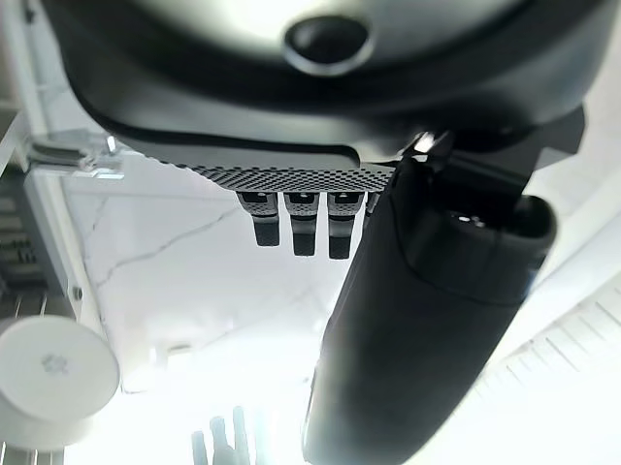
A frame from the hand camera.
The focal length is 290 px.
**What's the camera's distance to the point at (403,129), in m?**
0.052 m

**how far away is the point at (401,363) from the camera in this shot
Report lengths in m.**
0.064 m

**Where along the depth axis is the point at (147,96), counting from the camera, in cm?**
4.9 cm

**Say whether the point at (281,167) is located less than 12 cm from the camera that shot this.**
yes

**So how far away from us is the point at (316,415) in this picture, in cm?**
8.3 cm

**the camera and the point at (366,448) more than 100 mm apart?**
no

